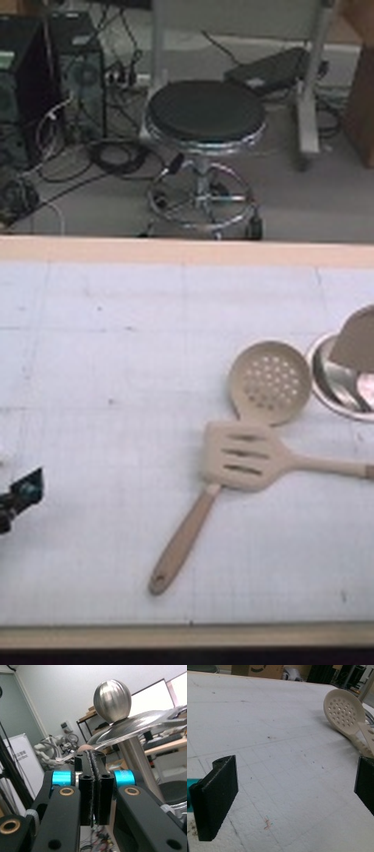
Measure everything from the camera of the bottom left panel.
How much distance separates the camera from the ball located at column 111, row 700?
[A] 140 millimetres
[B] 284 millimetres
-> [A] 140 millimetres
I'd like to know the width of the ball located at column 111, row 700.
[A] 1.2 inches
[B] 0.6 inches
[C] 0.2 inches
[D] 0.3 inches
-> [A] 1.2 inches
